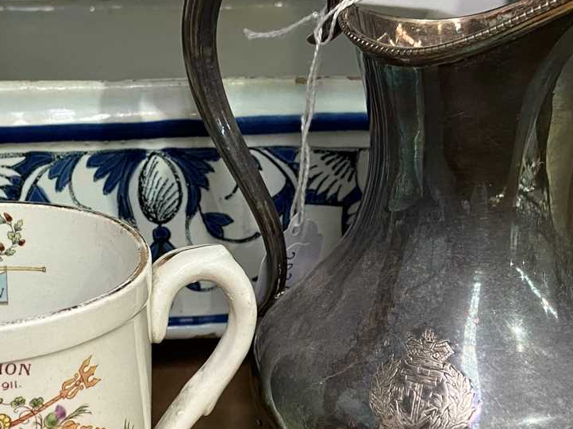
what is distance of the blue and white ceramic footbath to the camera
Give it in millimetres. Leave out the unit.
482

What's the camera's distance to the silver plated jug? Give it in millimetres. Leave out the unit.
398

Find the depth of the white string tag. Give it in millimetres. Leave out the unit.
492

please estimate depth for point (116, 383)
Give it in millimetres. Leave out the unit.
392

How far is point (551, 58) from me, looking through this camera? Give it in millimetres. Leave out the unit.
376

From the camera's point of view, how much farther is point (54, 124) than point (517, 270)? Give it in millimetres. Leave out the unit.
84

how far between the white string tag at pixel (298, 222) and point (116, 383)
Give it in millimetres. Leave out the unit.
117

